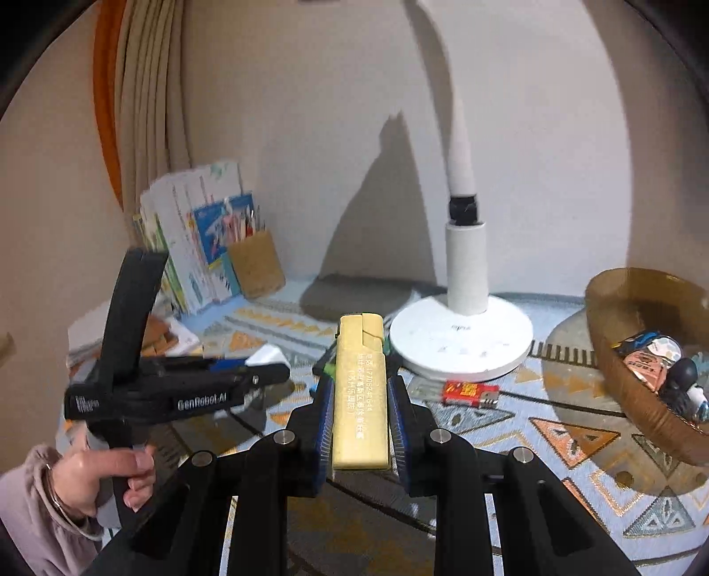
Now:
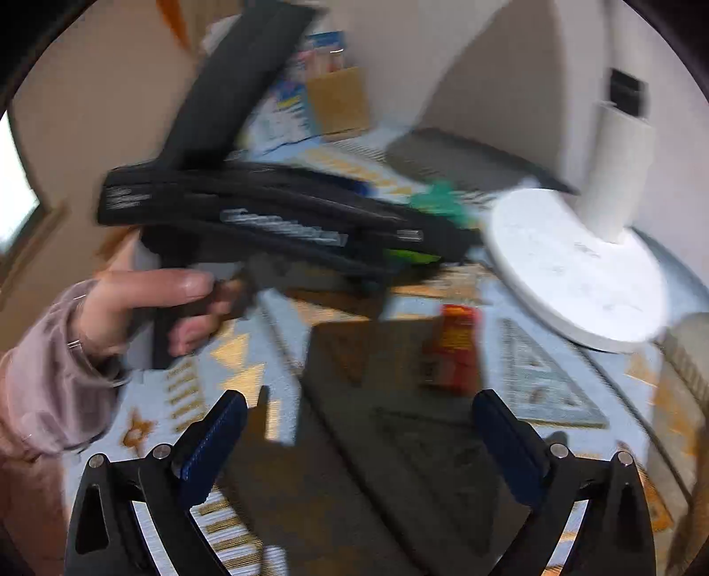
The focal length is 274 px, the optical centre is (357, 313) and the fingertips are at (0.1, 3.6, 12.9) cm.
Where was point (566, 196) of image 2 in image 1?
[439, 297]
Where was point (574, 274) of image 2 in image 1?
[454, 346]
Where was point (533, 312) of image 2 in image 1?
[436, 378]
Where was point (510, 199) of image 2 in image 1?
[402, 315]
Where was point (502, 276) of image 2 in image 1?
[409, 367]
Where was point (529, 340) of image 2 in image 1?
[438, 395]
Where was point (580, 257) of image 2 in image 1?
[456, 334]
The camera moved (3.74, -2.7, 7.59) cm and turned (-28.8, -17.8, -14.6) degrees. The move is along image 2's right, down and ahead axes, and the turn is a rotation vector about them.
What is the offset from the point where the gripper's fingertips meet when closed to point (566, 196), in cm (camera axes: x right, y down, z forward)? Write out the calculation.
Match in image 1: (439, 297)
Lens distortion: too large to triangulate
Estimated depth ~ 16.6 cm
Right of the camera ~ 17.7 cm
Down from the camera ~ -10.0 cm
Offset = (right, down, depth) - fingertips = (17.7, -10.0, 16.6) - (0.1, 3.6, 12.9) = (17.6, -13.6, 3.7) cm
If I closed now, would that point be between the fingertips? no
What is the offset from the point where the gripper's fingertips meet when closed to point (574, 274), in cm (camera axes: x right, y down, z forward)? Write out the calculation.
Match in image 1: (454, 346)
Lens distortion: too large to triangulate
Estimated depth ~ 11.9 cm
Right of the camera ~ 12.5 cm
Down from the camera ~ -2.2 cm
Offset = (right, down, depth) - fingertips = (12.5, -2.2, 11.9) - (0.1, 3.6, 12.9) = (12.4, -5.8, -1.0) cm
If I closed now, would that point be between the fingertips? no
